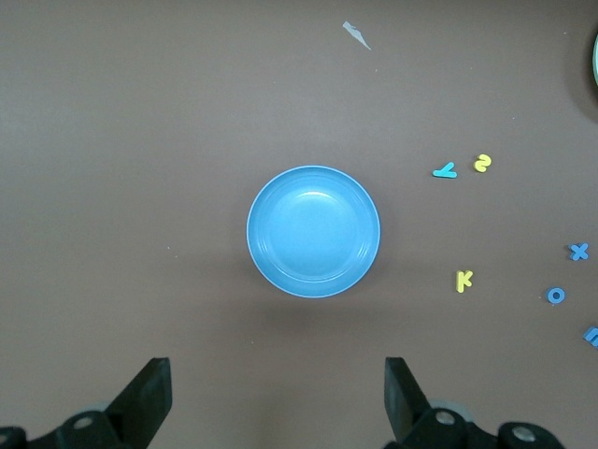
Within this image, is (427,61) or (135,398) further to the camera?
(427,61)

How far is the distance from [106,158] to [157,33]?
0.20 meters

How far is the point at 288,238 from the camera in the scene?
555 millimetres

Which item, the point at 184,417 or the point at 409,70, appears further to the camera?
the point at 184,417

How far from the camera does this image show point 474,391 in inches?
22.77

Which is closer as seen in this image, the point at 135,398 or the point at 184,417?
the point at 135,398

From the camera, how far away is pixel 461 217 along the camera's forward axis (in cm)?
54.8

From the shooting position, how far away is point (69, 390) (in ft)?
2.00

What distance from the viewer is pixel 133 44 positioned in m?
0.54

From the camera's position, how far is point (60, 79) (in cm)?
54.8

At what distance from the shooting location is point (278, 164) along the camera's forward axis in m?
0.55

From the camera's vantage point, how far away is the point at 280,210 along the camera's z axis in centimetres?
55.1

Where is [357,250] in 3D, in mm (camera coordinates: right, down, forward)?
(84, 33, 550)

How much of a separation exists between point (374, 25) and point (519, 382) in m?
0.59

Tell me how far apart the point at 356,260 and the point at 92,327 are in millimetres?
448

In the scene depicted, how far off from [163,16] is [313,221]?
37.5cm

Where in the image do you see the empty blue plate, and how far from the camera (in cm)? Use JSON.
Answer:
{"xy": [314, 231], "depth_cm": 55.3}

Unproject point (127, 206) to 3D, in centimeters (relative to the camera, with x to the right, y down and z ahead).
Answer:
(-27.5, -3.5, 56.8)
